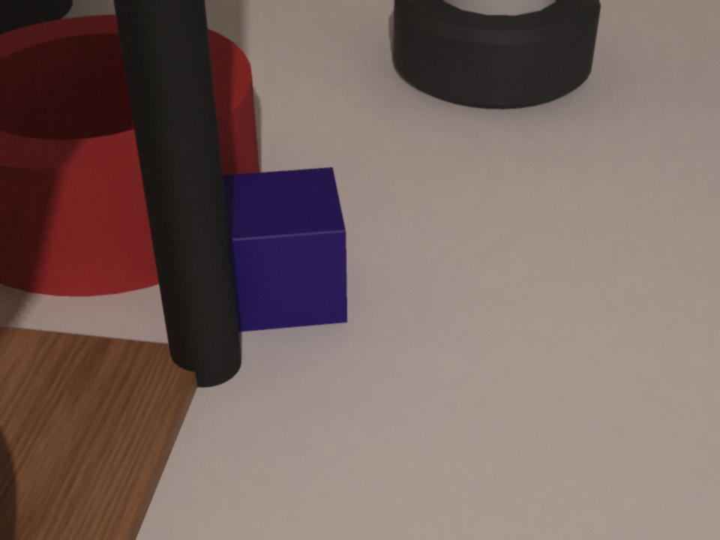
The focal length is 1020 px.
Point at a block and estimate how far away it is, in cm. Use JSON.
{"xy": [286, 248], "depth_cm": 29.4}
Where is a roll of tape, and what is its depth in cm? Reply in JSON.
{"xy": [95, 182], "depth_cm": 30.1}
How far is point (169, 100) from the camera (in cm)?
23.6
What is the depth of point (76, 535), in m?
0.244
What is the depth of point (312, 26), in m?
0.487
